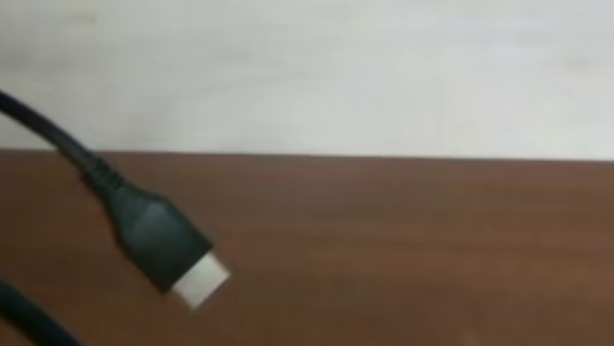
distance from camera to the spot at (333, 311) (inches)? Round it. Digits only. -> 22
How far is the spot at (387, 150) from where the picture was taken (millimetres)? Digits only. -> 688
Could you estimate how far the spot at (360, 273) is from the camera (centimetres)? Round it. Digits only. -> 59
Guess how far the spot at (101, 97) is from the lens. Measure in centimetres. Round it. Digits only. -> 78
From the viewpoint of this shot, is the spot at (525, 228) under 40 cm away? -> No.
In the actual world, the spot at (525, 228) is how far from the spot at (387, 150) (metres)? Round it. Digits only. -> 0.16
